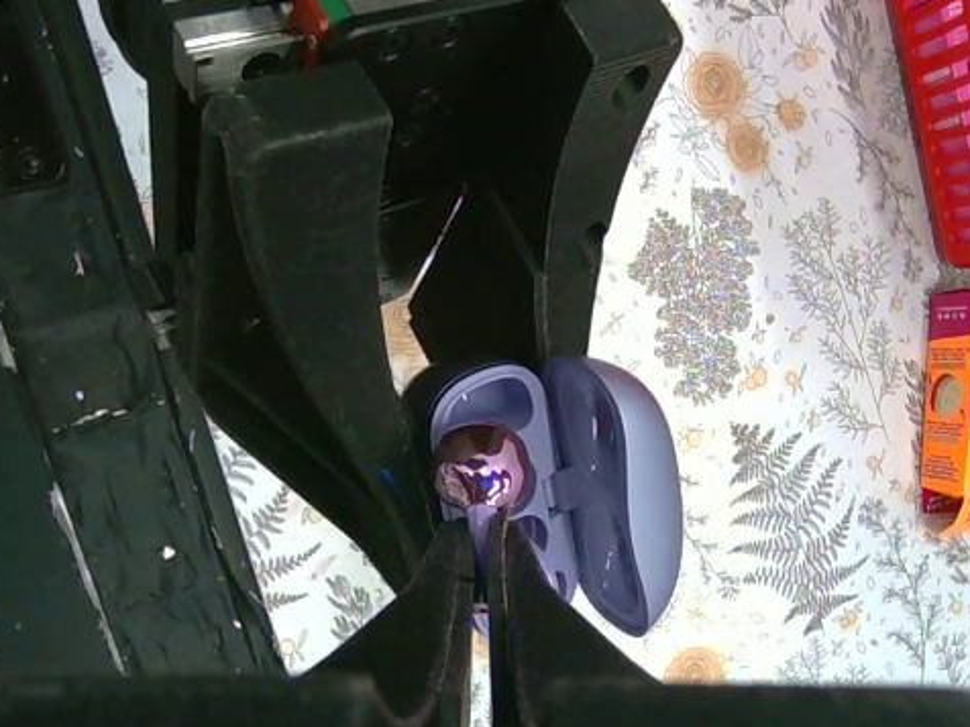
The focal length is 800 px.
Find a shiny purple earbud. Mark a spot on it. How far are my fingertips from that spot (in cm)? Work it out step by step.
Where the fingertips would meet: at (484, 535), depth ≈ 14.9 cm
Shiny purple earbud: at (483, 465), depth ≈ 14.3 cm
Forward = object depth - fingertip depth = 14.3 - 14.9 = -0.6 cm
Right of the fingertips ≈ 0.0 cm
Down from the fingertips ≈ -1.3 cm
Distance = √(forward² + right² + down²) = √((-0.6)² + 0.0² + (-1.3)²) = 1.4 cm
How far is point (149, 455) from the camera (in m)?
0.406
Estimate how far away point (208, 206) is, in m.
0.117
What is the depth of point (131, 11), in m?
0.145
